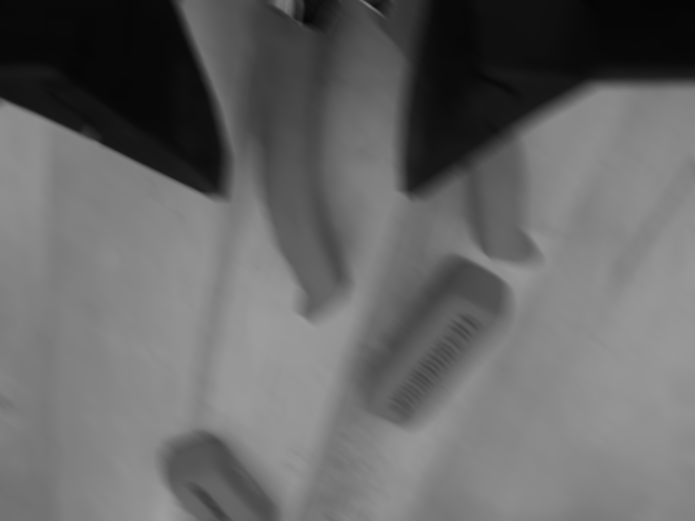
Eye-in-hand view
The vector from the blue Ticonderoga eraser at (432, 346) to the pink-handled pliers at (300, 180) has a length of 5.8 centimeters.
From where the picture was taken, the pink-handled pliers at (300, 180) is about 10.4 centimeters away.
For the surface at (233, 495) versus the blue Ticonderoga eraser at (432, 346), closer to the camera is the blue Ticonderoga eraser at (432, 346).
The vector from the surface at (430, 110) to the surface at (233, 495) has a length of 14.1 centimeters.
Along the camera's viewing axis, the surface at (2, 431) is 16.2 centimeters out.
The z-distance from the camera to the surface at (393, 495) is 17.6 centimeters.
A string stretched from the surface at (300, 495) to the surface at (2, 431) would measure 10.5 centimeters.
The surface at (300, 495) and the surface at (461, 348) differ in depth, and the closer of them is the surface at (461, 348).
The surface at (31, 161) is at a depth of 11.9 centimeters.
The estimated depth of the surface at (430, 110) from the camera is 7.8 centimeters.
